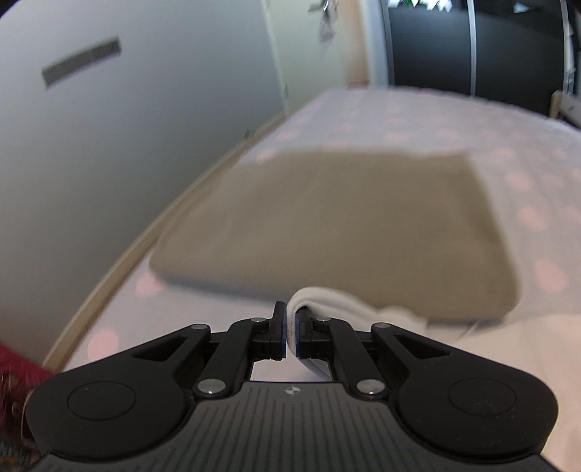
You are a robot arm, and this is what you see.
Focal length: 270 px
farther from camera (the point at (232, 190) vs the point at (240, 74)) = The point at (240, 74)
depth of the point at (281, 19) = 1.4 meters
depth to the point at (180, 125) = 1.3 meters
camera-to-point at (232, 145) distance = 1.7 meters
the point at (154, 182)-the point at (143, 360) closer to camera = The point at (143, 360)
